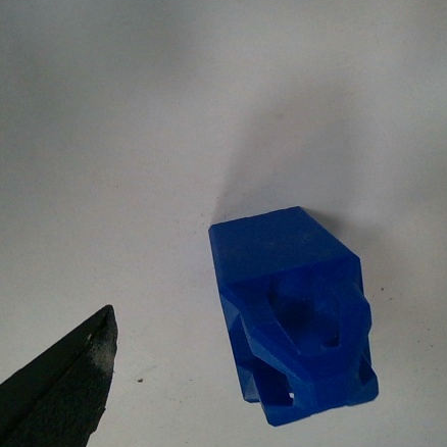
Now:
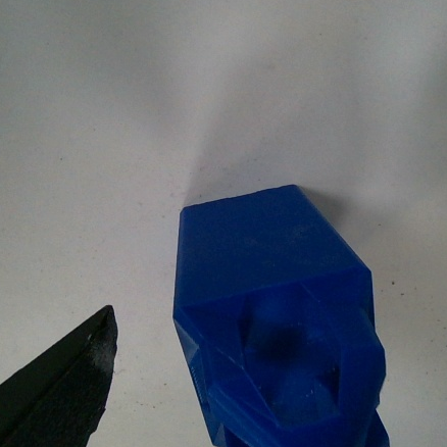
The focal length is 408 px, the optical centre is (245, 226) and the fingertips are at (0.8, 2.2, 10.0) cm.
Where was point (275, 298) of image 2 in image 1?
[292, 278]
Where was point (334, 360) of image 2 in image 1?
[335, 319]
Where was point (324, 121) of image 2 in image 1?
[322, 157]
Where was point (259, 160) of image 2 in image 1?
[271, 187]
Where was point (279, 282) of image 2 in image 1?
[294, 266]
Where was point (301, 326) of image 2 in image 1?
[310, 299]
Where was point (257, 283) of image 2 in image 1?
[279, 268]
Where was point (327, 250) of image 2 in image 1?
[328, 246]
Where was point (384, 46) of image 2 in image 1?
[368, 99]
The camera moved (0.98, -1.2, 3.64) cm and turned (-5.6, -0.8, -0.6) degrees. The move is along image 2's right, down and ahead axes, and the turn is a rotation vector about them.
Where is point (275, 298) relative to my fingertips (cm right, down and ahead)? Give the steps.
Same point in image 1: (292, 278)
Lens distortion: small
With the camera's turn undone = (292, 278) rotated by (5.6, 0.8, 0.6) degrees = (297, 238)
Shift in y = 238 - 298 = -60 px
Pixels from centre = 238 - 226 = 12 px
Depth = (focal length · move down - pixels from centre · move ahead) / shift = (408 · (-1.2) - 12 · 3.64) / (-60) = (-489.6 - 43.68) / (-60) = -533.28 / (-60) = 8.9 cm
Right of the camera = (x - centre x) · depth / focal length = (275 - 245) · 8.9 / 408 = 0.7 cm
Down from the camera = (y - centre y) · depth / focal length = (298 - 226) · 8.9 / 408 = 1.6 cm
Offset = (right, down, depth) - fingertips = (0.7, 1.6, 8.9) - (0.8, 2.2, 10.0) = (-0.1, -0.6, -1.1) cm
Between the fingers? maybe
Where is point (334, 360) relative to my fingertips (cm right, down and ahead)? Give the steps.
Same point in image 1: (335, 319)
Lens distortion: small
With the camera's turn undone = (335, 319) rotated by (5.6, 0.8, 0.6) degrees = (339, 279)
Shift in y = 279 - 360 = -81 px
Pixels from centre = 279 - 226 = 53 px
Depth = (focal length · move down - pixels from centre · move ahead) / shift = (408 · (-1.2) - 53 · 3.64) / (-81) = (-489.6 - 192.92) / (-81) = -682.52 / (-81) = 8.4 cm
Right of the camera = (x - centre x) · depth / focal length = (334 - 245) · 8.4 / 408 = 1.8 cm
Down from the camera = (y - centre y) · depth / focal length = (360 - 226) · 8.4 / 408 = 2.8 cm
Offset = (right, down, depth) - fingertips = (1.8, 2.8, 8.4) - (0.8, 2.2, 10.0) = (1.0, 0.6, -1.6) cm
Between the fingers? yes
